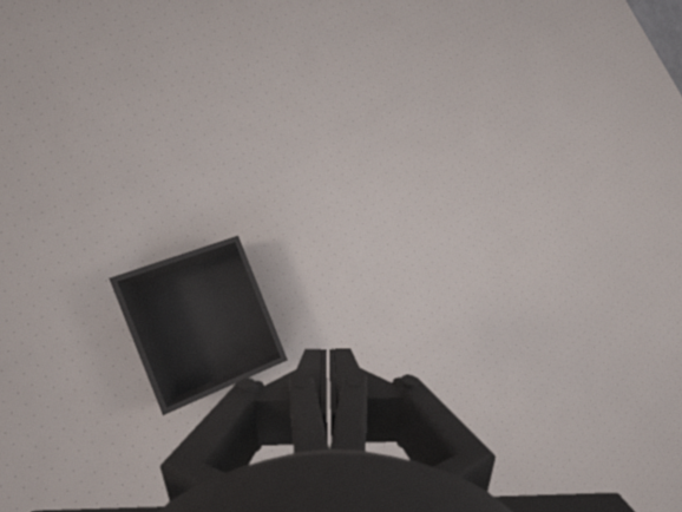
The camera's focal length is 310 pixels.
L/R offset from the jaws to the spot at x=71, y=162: left by 182 mm
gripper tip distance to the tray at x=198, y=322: 152 mm
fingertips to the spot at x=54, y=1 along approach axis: 199 mm
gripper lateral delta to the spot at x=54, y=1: left by 199 mm
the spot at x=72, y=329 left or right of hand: left
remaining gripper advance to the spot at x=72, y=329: 100 mm
